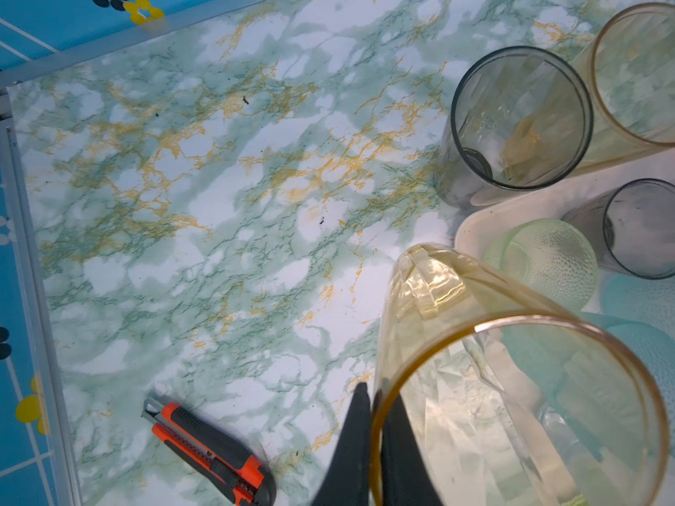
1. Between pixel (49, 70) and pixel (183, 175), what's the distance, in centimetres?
21.0 centimetres
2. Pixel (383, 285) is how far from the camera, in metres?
0.301 metres
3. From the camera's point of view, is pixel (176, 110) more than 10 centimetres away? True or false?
true
